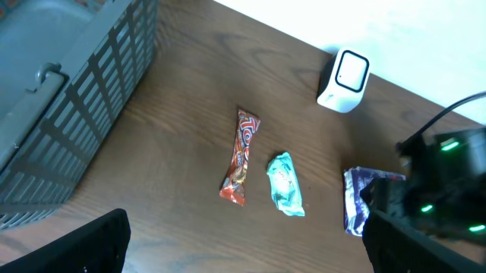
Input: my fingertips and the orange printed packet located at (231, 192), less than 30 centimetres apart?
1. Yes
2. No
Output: 2. No
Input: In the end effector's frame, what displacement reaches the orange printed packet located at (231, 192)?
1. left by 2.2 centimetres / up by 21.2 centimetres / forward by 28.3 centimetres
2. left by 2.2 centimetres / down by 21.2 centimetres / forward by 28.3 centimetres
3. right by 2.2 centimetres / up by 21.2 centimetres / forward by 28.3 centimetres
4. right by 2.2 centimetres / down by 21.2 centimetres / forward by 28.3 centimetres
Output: 2. left by 2.2 centimetres / down by 21.2 centimetres / forward by 28.3 centimetres
